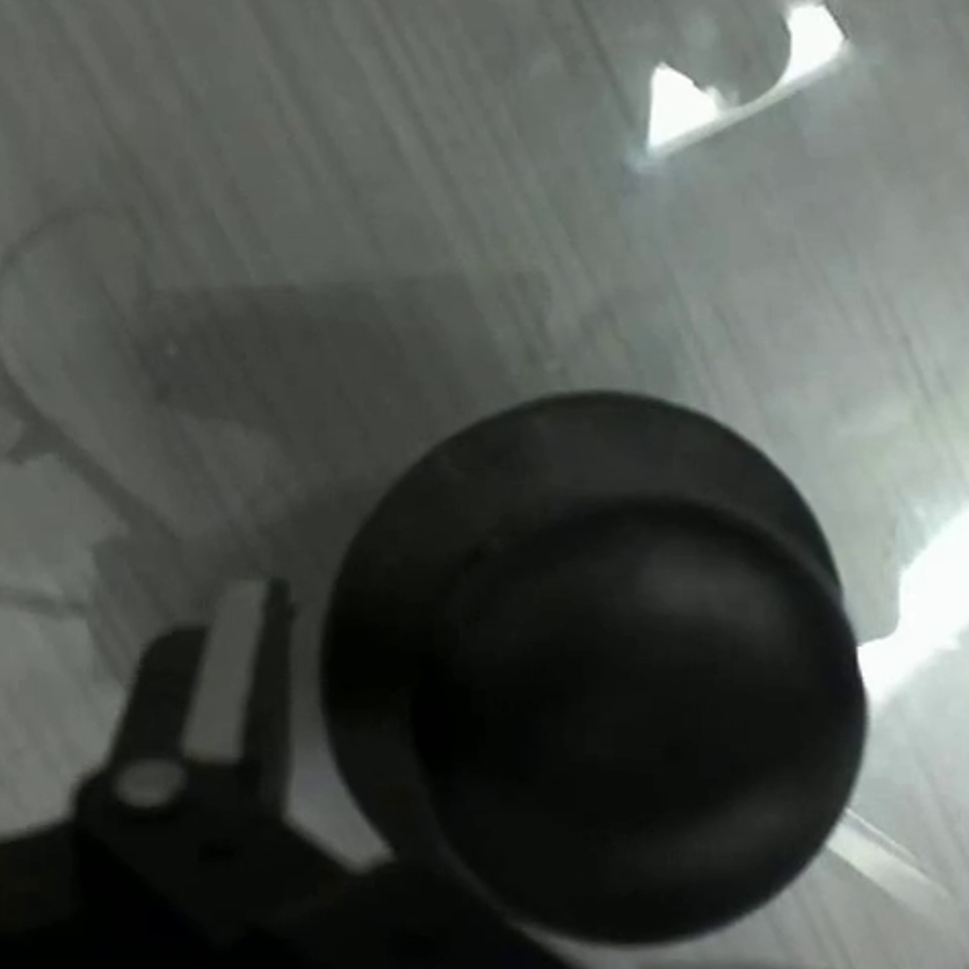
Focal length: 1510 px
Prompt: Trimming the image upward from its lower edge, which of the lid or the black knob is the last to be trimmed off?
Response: the lid

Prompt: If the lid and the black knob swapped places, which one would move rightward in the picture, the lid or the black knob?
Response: the lid

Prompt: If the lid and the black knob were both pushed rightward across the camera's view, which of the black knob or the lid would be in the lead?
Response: the black knob

